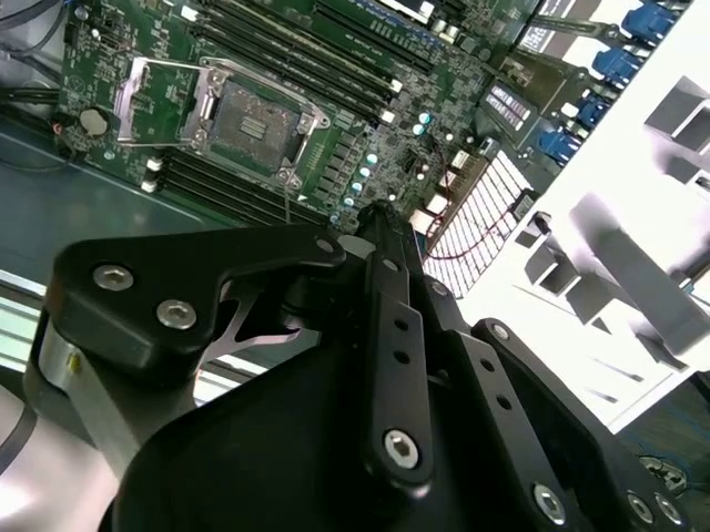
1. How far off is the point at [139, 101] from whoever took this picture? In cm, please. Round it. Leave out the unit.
33
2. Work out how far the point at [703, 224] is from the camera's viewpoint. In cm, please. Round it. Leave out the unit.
38
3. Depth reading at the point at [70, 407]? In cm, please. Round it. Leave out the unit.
8
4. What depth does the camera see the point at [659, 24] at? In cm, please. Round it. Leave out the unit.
19
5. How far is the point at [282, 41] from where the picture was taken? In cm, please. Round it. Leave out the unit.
30
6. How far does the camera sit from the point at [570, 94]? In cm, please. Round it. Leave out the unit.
22
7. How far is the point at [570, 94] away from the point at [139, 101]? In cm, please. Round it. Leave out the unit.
30
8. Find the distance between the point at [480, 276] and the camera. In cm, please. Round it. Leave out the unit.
23
